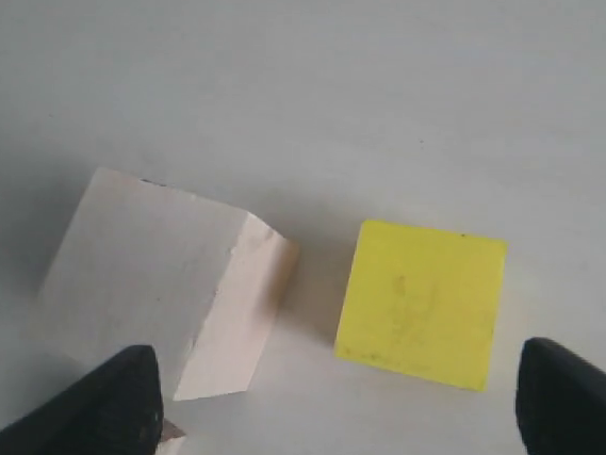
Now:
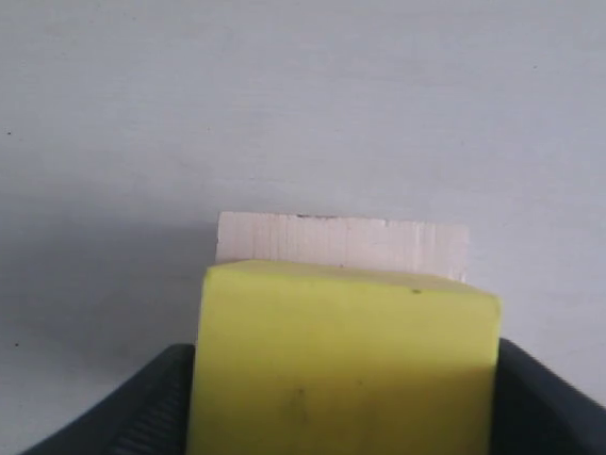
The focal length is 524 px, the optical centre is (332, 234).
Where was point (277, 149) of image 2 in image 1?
[211, 158]
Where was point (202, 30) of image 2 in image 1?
[190, 63]
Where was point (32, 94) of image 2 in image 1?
[69, 85]
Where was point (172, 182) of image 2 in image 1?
[132, 165]
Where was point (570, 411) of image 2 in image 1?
on the gripper
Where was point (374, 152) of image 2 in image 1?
[279, 176]
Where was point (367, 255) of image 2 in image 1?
[173, 215]
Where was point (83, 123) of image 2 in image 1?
[92, 111]
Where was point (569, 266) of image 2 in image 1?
hidden
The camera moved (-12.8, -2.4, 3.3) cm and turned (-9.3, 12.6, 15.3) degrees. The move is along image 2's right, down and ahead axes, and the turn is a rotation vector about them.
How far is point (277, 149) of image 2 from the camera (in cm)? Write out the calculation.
In image 1: (211, 158)
Lens distortion: small
Without the rotation = (211, 158) rotated by (9.3, -12.6, -15.3) degrees = (45, 115)
Disparity in x = 45 - 277 = -232 px
Pixels from centre = 45 - 332 = -287 px
Depth = (focal length · move right - pixels from centre · move ahead) / disparity = (524 · (-12.8) - (-287) · 3.3) / (-232) = (-6707.2 - (-947.1)) / (-232) = -5760.1 / (-232) = 24.8 cm
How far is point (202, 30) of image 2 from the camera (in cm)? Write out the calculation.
In image 1: (190, 63)
Lens distortion: small
Without the rotation = (190, 63) rotated by (9.3, -12.6, -15.3) degrees = (-20, 9)
Disparity in x = -20 - 202 = -222 px
Pixels from centre = -20 - 332 = -352 px
Depth = (focal length · move right - pixels from centre · move ahead) / disparity = (524 · (-12.8) - (-352) · 3.3) / (-222) = (-6707.2 - (-1161.6)) / (-222) = -5545.6 / (-222) = 25.0 cm
